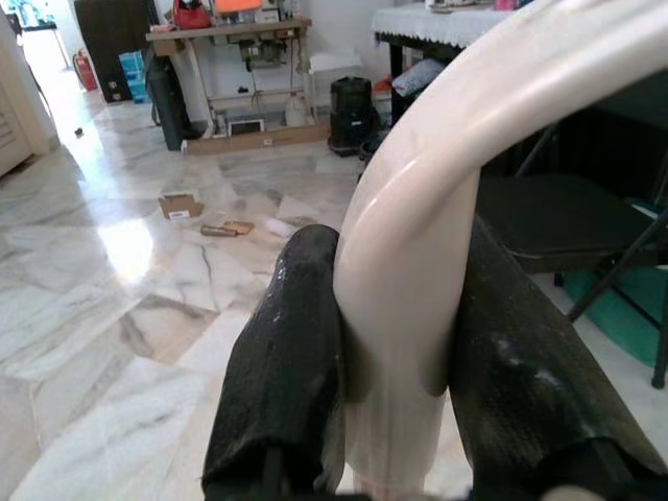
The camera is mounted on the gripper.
What's the depth to the point at (380, 469)?
A. 0.02 metres
B. 0.09 metres
C. 0.01 metres
D. 0.04 metres
Answer: B
Depth-wise, the point at (69, 400) or the point at (165, 331): which comes first?
A. the point at (165, 331)
B. the point at (69, 400)
Answer: B
The point at (64, 361) — depth?
A. 1.19 metres
B. 0.61 metres
Answer: A
Depth check: is the point at (574, 105) in front of the point at (40, 373) from the camera's point of view?
A. No
B. Yes
Answer: B
Distance of the point at (336, 275) from the lens?
A. 0.04 metres
B. 0.07 metres
Answer: B
Between the point at (69, 400) and the point at (336, 275), what's the distance?
A. 0.55 metres
B. 0.36 metres
C. 0.83 metres
D. 1.27 metres
Answer: D
